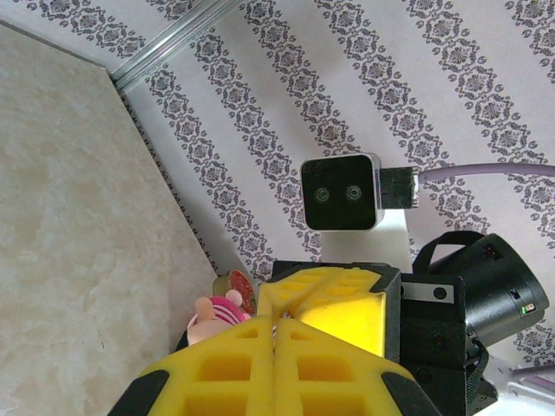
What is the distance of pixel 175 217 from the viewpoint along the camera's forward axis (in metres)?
0.670

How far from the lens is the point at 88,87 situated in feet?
2.070

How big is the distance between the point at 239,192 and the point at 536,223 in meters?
0.579

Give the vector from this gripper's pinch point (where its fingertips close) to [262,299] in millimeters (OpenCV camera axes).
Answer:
(-5, 1, 41)

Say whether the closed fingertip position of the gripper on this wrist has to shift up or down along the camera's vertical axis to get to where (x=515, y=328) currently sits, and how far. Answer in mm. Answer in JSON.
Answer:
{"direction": "down", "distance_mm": 47}

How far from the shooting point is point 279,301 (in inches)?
4.79

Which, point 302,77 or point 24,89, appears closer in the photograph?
point 24,89

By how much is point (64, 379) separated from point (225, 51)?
65.9cm

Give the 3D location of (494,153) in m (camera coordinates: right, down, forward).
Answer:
(0.414, -0.106, 0.627)

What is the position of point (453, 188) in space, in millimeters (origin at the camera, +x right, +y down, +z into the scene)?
(351, -43, 653)

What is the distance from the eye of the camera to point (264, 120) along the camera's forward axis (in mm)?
726

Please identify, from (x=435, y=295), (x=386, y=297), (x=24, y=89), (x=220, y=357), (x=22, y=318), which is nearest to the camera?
(x=220, y=357)

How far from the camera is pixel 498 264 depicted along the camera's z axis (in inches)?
8.48

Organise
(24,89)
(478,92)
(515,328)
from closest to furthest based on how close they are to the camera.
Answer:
(515,328), (24,89), (478,92)

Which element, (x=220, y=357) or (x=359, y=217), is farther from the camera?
(x=359, y=217)

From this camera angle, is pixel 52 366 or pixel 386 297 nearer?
pixel 386 297

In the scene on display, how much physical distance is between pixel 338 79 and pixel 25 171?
55.5 cm

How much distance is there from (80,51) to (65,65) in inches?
2.98

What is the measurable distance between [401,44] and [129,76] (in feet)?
1.927

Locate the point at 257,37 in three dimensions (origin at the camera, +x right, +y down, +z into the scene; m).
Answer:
(-0.031, -0.365, 0.715)

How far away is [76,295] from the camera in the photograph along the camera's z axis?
38.8 centimetres

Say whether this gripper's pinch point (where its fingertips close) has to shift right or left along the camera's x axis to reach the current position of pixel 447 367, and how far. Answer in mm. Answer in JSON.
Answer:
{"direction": "right", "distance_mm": 78}

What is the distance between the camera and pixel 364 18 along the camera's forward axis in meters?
0.659

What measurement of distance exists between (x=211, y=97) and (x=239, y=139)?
4.55 inches

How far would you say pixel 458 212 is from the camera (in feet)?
2.149

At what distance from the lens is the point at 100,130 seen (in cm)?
59.4

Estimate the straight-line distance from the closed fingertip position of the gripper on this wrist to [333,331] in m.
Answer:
0.028
